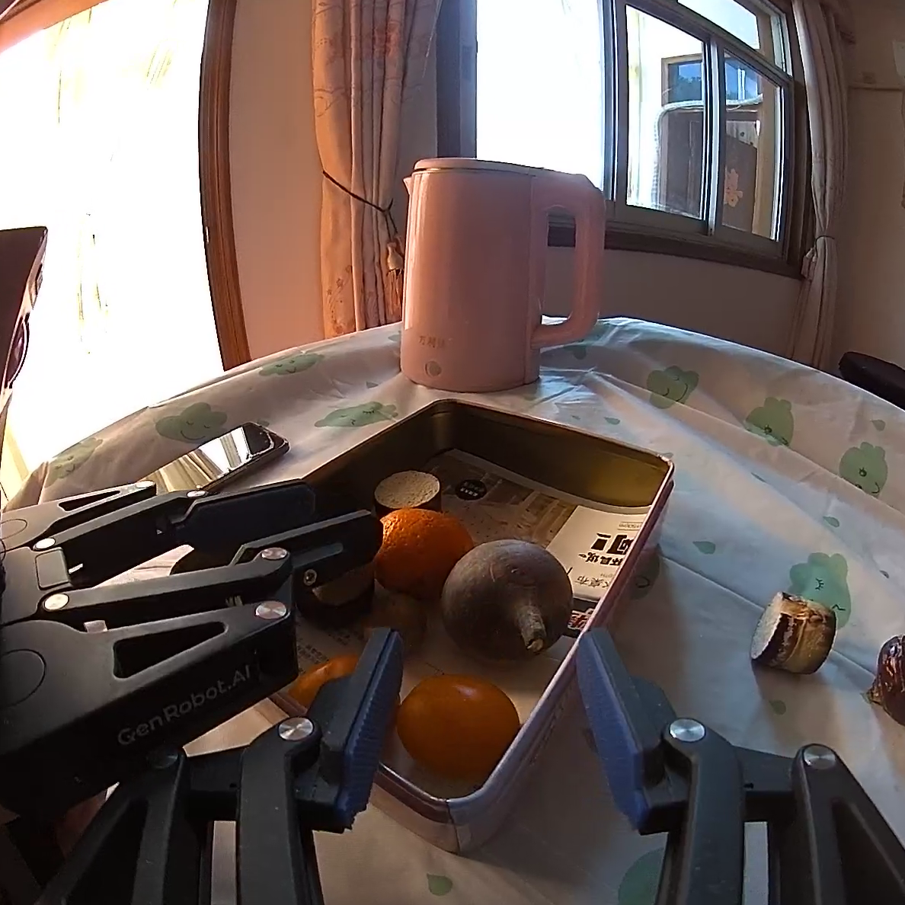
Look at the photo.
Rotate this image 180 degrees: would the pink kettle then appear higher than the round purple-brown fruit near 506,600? no
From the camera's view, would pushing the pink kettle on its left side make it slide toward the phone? no
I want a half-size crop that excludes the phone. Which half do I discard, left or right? left
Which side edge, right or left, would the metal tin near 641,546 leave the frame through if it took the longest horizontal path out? left
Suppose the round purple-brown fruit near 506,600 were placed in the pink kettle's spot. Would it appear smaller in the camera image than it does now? yes
